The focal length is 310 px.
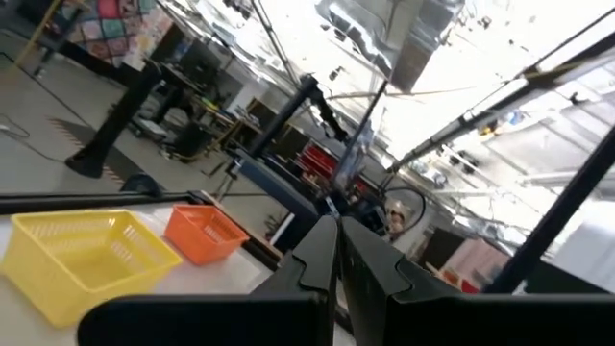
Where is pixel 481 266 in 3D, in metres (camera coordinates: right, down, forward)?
(1.867, 0.981, 3.362)

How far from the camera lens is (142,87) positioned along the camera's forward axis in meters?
2.458

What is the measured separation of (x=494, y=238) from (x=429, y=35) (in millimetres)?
2766

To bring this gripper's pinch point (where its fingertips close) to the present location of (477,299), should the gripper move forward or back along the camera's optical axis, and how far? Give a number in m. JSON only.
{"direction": "back", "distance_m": 0.074}

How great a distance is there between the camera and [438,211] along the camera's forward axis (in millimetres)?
4193

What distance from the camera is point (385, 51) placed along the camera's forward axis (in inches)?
132.44

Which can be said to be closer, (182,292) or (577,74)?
(182,292)

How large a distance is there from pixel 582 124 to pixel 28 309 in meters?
3.746

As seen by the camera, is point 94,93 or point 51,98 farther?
point 94,93

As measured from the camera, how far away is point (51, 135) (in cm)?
265.2

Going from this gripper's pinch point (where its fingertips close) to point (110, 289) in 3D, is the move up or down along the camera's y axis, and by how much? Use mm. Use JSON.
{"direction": "down", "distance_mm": 89}

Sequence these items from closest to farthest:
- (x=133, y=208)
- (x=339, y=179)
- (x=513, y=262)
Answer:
(x=133, y=208) → (x=513, y=262) → (x=339, y=179)

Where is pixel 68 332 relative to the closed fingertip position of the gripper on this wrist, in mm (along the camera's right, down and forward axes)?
(-237, 127, 180)

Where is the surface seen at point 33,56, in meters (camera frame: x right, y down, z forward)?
(-3.194, -1.387, 3.554)

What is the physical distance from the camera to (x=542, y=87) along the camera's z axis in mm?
2424

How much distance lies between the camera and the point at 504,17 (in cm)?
231.4

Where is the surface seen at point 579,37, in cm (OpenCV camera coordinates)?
(181.5, -93.9, 207.6)

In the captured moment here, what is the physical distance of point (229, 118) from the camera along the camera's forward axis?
14.276ft

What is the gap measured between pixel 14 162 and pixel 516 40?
3.725 meters

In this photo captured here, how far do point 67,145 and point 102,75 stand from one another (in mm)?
2534

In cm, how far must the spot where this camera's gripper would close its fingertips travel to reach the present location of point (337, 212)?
51.3

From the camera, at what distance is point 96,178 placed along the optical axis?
8.366 ft

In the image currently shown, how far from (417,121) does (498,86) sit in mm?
1201

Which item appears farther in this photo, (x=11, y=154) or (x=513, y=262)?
(x=11, y=154)

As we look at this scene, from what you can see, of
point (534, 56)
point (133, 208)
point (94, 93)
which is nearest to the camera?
point (133, 208)

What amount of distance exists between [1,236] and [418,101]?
390.7 cm

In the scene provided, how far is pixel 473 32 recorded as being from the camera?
101.43 inches
